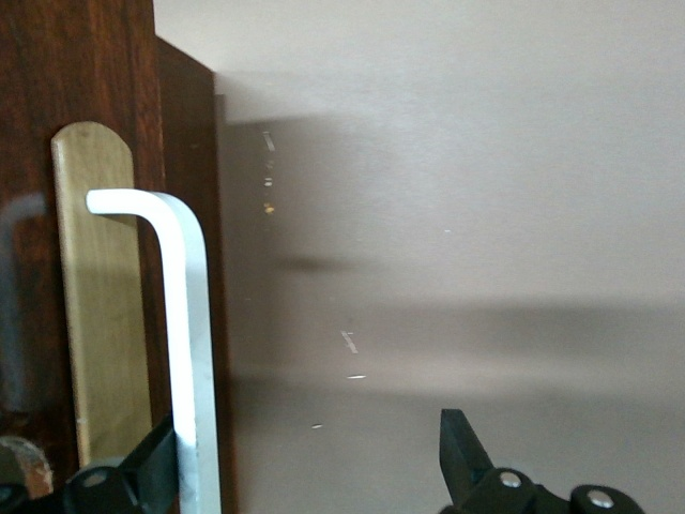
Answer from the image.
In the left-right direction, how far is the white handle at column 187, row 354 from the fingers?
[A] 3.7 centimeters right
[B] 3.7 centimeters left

B

